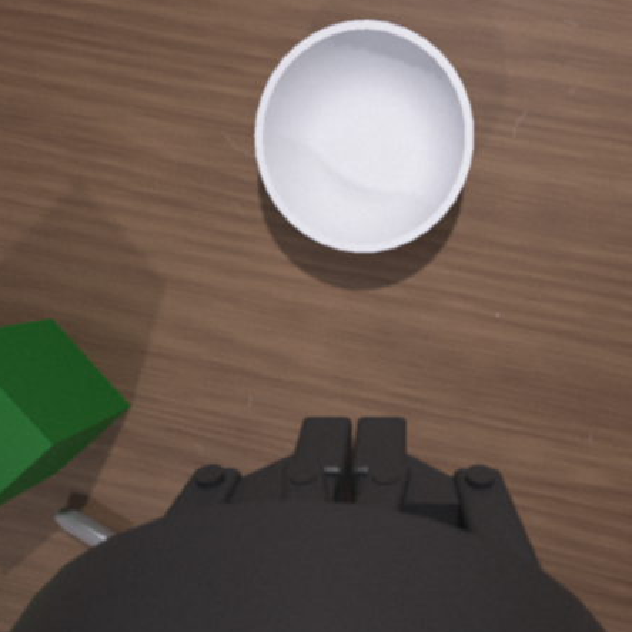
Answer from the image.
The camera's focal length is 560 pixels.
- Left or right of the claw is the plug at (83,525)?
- left
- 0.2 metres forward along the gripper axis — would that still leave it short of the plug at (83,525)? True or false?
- false
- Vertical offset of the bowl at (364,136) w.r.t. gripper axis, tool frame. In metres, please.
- up: 0.039 metres
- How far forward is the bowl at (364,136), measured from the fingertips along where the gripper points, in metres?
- 0.164 metres
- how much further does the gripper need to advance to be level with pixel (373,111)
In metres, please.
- 0.166 metres
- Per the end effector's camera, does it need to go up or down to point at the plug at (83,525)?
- down
